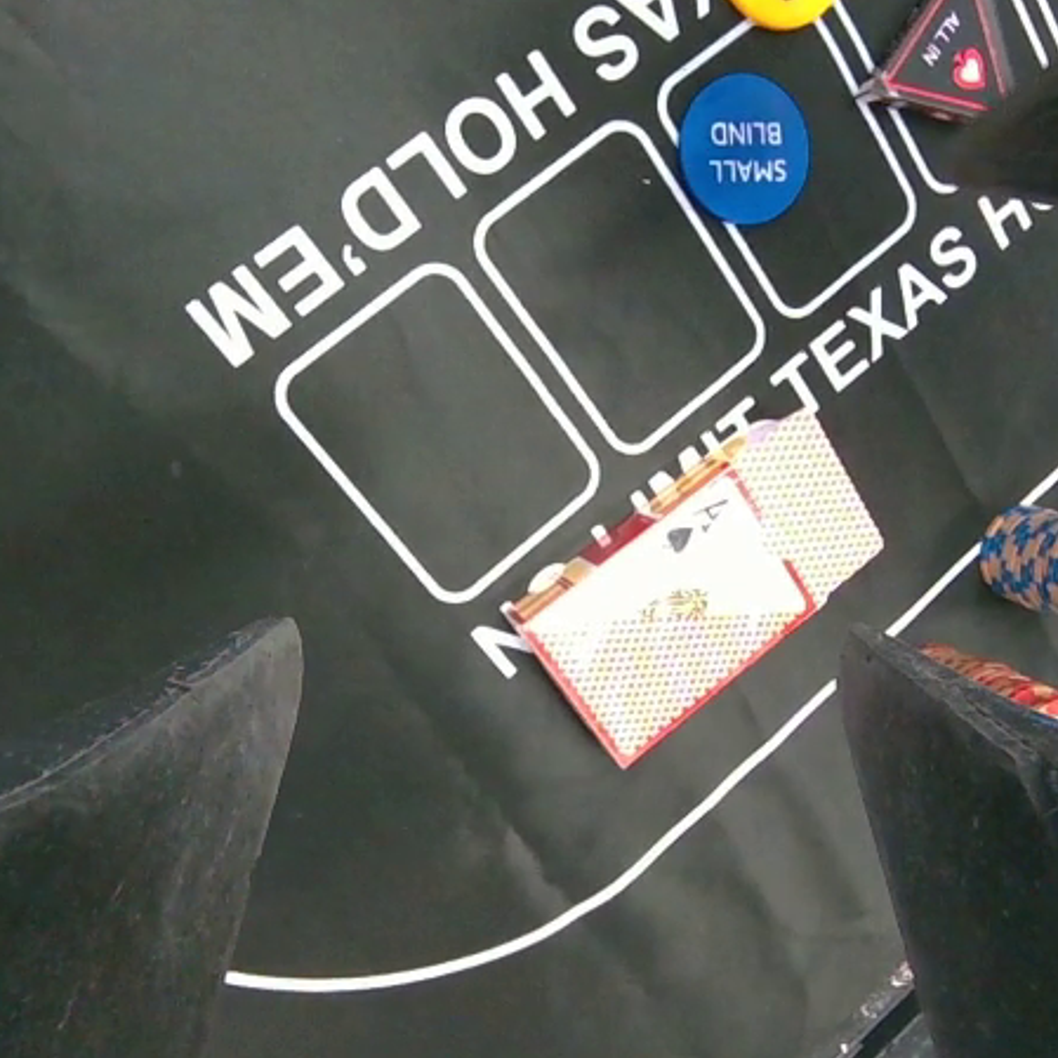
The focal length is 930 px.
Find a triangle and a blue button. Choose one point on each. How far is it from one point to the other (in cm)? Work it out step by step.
Triangle: pixel (950, 64), depth ≈ 33.1 cm
Blue button: pixel (745, 137), depth ≈ 31.4 cm
Gap in the image plane ≈ 8.5 cm
Depth gap = 33.1 − 31.4 = 1.7 cm
Distance = √(gap in the image plane² + depth gap²) = √(8.5² + 1.7²) = 8.7 cm
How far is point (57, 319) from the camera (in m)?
0.259
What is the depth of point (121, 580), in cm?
27.5
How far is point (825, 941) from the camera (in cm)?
38.6
